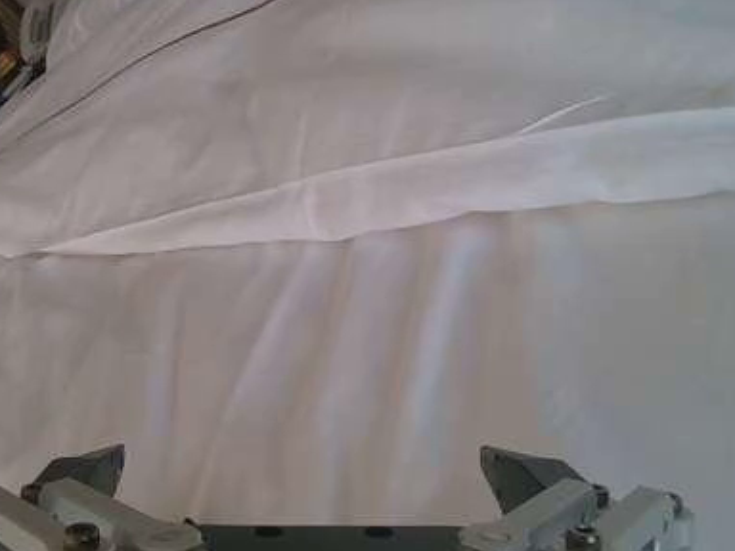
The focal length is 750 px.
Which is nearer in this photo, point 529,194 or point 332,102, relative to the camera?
point 529,194

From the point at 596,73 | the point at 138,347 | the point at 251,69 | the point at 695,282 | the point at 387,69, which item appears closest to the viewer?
the point at 695,282

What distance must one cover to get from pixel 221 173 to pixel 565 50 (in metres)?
0.230

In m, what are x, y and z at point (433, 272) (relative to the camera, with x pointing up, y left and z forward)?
(0.001, -0.027, 0.322)

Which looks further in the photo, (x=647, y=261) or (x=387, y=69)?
(x=387, y=69)

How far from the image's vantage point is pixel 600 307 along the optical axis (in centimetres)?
26.0

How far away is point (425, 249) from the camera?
0.334 metres

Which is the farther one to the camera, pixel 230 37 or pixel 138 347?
pixel 230 37

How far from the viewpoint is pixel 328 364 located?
33.1 centimetres

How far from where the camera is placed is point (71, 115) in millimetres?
749

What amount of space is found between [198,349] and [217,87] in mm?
216

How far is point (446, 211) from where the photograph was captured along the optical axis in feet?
1.063

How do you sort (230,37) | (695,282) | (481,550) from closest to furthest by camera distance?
(481,550)
(695,282)
(230,37)

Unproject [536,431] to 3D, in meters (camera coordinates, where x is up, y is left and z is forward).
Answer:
(-0.050, -0.053, 0.247)

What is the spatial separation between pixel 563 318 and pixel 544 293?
0.57 inches

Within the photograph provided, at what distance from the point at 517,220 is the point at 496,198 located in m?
0.013

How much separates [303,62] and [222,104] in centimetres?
9.3

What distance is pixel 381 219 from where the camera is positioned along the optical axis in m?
0.351

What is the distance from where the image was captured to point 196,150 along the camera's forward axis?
1.627 ft

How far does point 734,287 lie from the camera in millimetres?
234

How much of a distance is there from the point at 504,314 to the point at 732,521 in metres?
0.106

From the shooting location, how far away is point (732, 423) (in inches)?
8.36

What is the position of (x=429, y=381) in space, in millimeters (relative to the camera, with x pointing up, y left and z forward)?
(-40, -23, 289)
